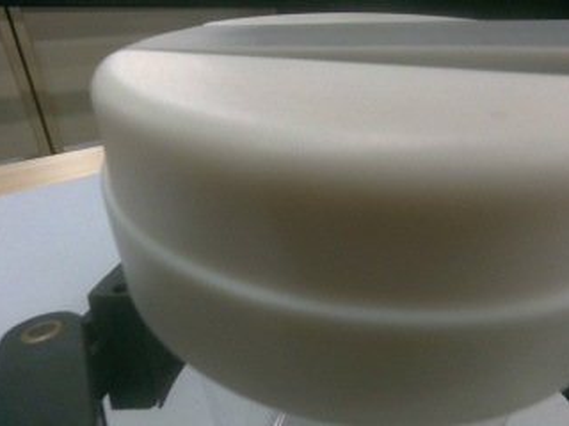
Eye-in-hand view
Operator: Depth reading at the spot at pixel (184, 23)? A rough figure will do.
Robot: 5 feet
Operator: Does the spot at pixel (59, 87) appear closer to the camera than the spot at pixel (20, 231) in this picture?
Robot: No
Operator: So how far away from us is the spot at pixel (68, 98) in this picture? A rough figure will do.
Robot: 4 feet
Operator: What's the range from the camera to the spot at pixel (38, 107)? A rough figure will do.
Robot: 4 feet
